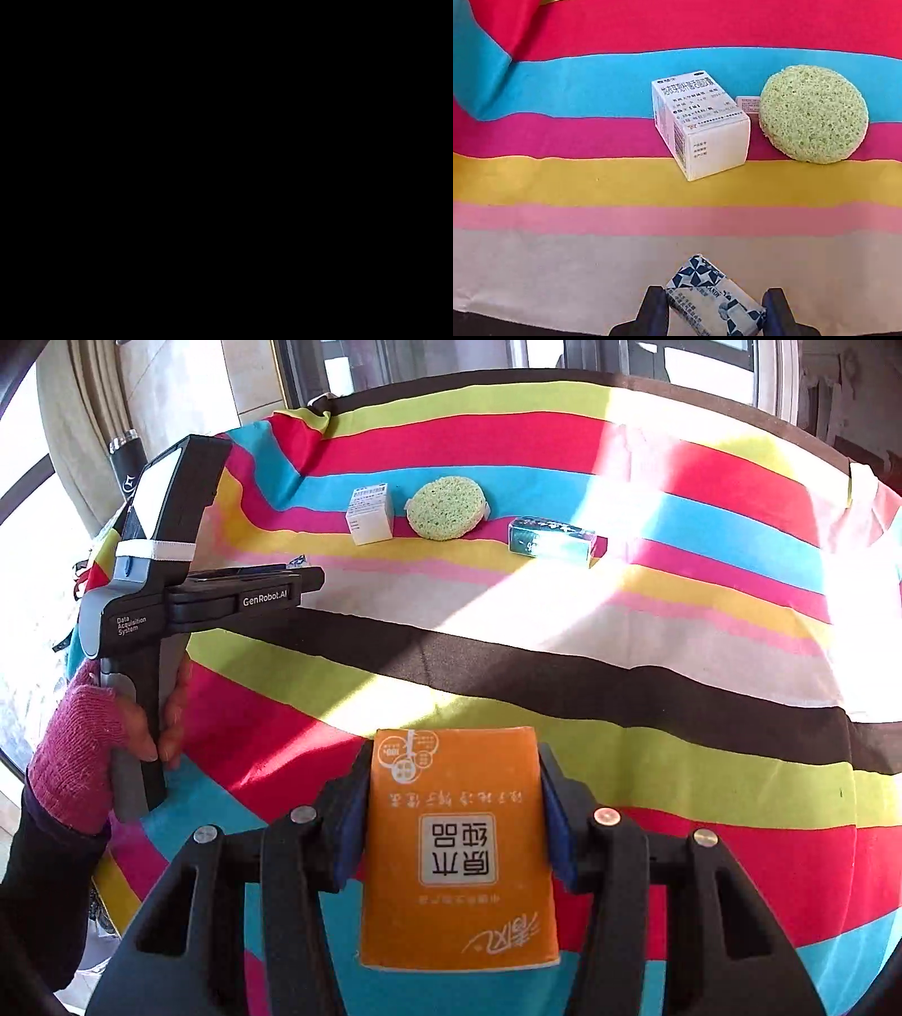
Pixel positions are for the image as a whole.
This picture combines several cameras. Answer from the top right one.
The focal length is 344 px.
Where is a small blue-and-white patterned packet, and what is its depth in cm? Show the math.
Pixel: (715, 306)
Opposite edges: (692, 328), (735, 283)
Size in the image = sqrt((735 - 692)**2 + (328 - 283)**2) = 62 px
Actual size ~ 2.1 cm
Distance = focal length * actual size / size in the image = 344 * 2.1 / 62 = 11.7 cm
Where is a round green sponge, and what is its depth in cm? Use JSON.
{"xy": [813, 113], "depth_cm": 22.3}
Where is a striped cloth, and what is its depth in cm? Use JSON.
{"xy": [497, 170], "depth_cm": 22.7}
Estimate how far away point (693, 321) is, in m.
0.11
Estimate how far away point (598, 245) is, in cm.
17.4
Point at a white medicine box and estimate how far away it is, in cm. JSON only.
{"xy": [700, 126], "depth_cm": 18.9}
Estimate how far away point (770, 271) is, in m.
0.16
